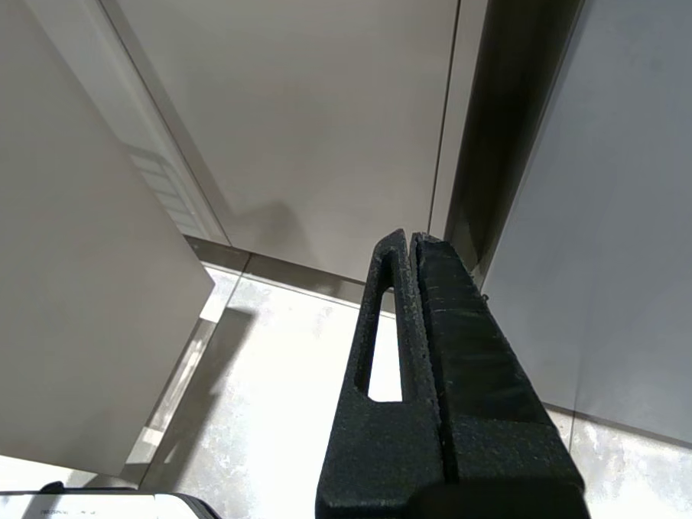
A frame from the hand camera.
Would you say the spot at (x=543, y=125) is behind the spot at (x=264, y=442), depth-wise, from the camera's view? Answer yes or no. Answer: no
Judging from the image, how far is the spot at (x=90, y=468) from the spot at (x=368, y=30)? Answer: 0.583 meters
Hey, which is nearer the camera, the spot at (x=90, y=468) or the spot at (x=461, y=156)? Answer: the spot at (x=461, y=156)
Tell me the distance from the viewpoint to the spot at (x=648, y=63). Answer: 0.230 meters
Give me the range from the camera to the spot at (x=50, y=384). Answer: 0.498 meters
Along the viewing direction, how far away is the spot at (x=368, y=30)? Answer: 0.367 meters
How far is the spot at (x=648, y=63) located from the spot at (x=264, y=442)? Answer: 0.693 meters
I need the actual distance from the spot at (x=50, y=384) to the spot at (x=543, y=125), not the on-screen one. Answer: 0.502 meters
